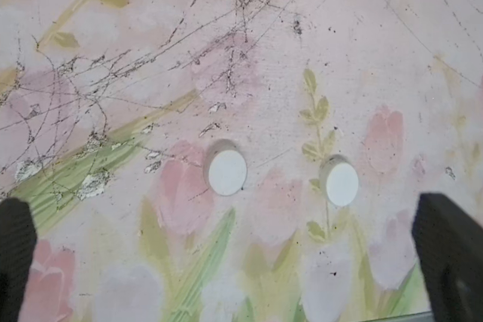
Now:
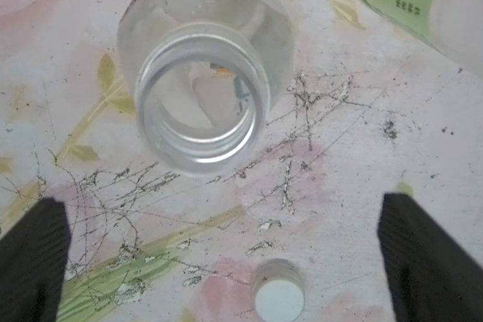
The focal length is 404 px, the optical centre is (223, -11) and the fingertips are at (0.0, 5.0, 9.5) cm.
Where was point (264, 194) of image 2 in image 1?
[213, 79]
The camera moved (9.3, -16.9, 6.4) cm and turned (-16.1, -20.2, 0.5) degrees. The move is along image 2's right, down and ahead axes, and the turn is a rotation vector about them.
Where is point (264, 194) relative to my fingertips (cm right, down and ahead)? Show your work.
Same point in image 1: (213, 79)
Lens distortion: small
Corrected for the turn = (213, 79) rotated by (16.1, 20.2, -0.5) degrees = (360, -36)
Shift in y = -36 − 194 = -230 px
Pixels from centre = -36 − (-11) = -25 px
Depth = (focal length × move down − pixels from centre × move ahead) ÷ shift = (404 × (-16.9) − (-25) × 6.4) ÷ (-230) = (-6827.6 − (-160)) ÷ (-230) = -6667.6 ÷ (-230) = 29.0 cm
Right of the camera ≈ 3.0 cm
Down from the camera ≈ 13.8 cm
From the fingertips = (right, down, depth) − fingertips = (3.0, 13.8, 29.0) − (0.0, 5.0, 9.5) = (3.0, 8.8, 19.5) cm
Between the fingers? no
